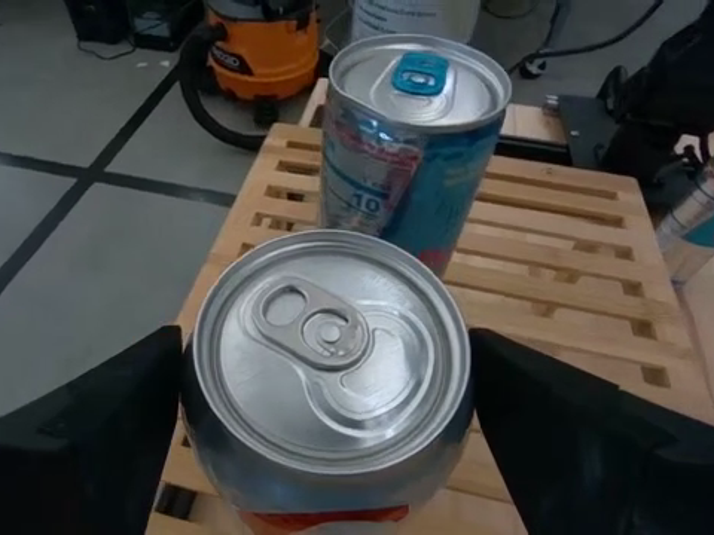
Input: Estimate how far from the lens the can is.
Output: 9.3 cm.
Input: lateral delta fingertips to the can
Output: Left: 0.3 cm.
